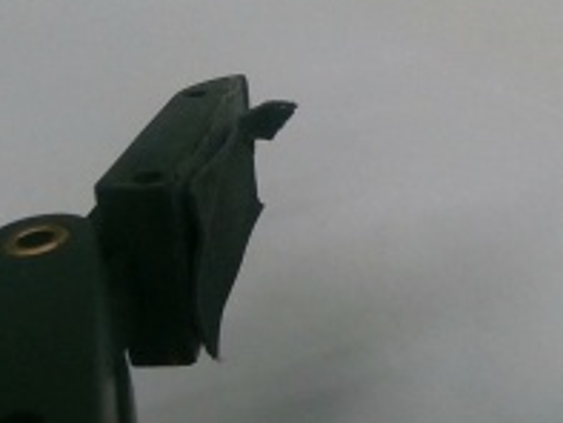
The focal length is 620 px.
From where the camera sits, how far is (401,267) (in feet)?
0.458

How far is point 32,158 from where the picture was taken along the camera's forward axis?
0.497 ft

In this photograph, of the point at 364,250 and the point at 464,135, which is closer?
the point at 364,250

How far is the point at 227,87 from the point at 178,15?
9.1cm

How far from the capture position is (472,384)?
0.407 ft

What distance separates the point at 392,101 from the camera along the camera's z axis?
17.1 cm

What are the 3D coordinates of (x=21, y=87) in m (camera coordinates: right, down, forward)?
(-0.064, -0.031, 0.165)

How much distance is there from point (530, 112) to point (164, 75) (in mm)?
104

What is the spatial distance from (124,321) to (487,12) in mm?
166

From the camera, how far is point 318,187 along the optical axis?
151 millimetres

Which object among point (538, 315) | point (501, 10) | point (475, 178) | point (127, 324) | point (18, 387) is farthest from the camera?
point (501, 10)

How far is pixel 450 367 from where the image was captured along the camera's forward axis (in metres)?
0.126

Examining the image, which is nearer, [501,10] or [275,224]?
[275,224]

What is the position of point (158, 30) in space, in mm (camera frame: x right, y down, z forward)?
(-34, -52, 181)

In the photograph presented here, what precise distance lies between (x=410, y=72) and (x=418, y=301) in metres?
0.075

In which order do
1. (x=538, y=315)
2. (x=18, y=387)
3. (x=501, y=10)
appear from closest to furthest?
1. (x=18, y=387)
2. (x=538, y=315)
3. (x=501, y=10)

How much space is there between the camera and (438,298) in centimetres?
13.5

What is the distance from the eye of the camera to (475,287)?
137 millimetres

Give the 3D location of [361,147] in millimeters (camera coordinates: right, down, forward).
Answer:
(21, -17, 160)

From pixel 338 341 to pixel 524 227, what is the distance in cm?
5.7

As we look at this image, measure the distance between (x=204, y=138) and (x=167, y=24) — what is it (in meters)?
0.106

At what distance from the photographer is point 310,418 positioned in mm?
120

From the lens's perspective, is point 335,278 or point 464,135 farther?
point 464,135
